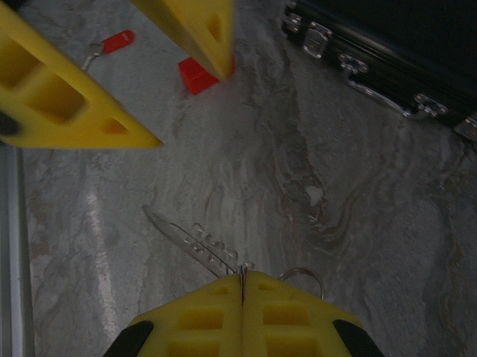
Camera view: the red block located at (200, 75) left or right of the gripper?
Left

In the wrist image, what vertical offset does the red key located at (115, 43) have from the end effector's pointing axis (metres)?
0.071 m up

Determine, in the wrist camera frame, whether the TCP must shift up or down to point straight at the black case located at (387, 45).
Up

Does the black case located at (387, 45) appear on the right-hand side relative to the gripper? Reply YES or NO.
YES

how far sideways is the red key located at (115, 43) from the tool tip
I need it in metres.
0.157 m to the left

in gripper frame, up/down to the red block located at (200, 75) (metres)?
0.038 m up

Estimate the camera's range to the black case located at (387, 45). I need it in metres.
About 0.297 m

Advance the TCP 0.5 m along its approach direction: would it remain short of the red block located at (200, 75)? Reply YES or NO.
NO

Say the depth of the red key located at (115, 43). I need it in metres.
About 0.367 m

